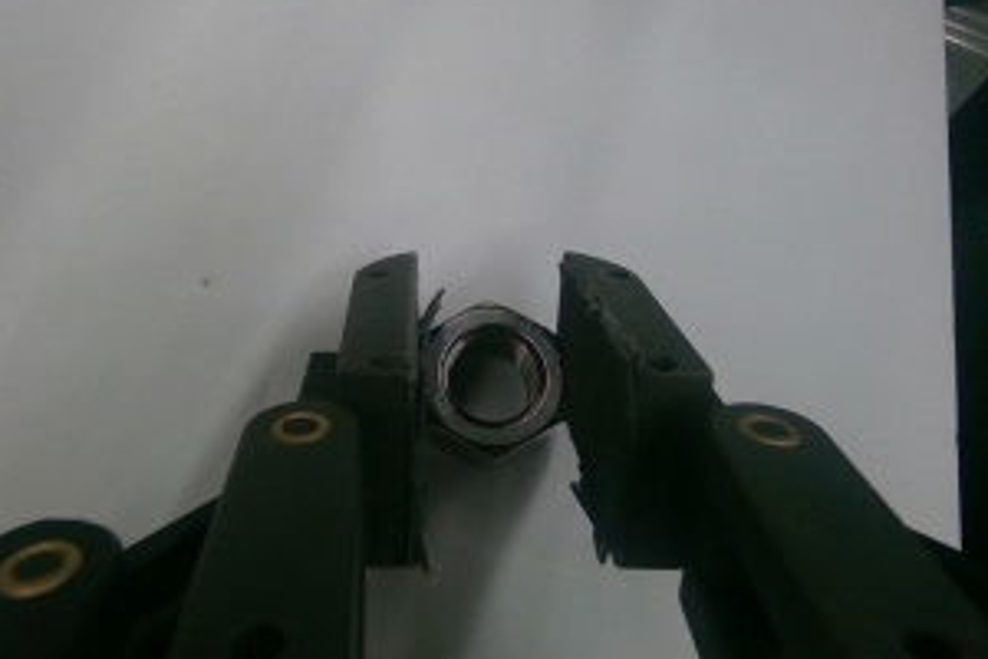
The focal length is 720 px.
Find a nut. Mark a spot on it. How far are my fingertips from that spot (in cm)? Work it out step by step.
Where the fingertips would meet: pixel (488, 317), depth: about 11.4 cm
Nut: pixel (489, 347), depth: about 9.4 cm
Forward = object depth - fingertip depth = 9.4 - 11.4 = -2.0 cm
Right of the fingertips: about -0.2 cm
Down from the fingertips: about 0.3 cm
Total distance = sqrt(forward^2 + right^2 + down^2) = sqrt((-2.0)^2 + (-0.2)^2 + 0.3^2) = 2.0 cm
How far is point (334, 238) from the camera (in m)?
0.121
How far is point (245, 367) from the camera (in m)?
0.110
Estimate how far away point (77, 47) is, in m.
0.126
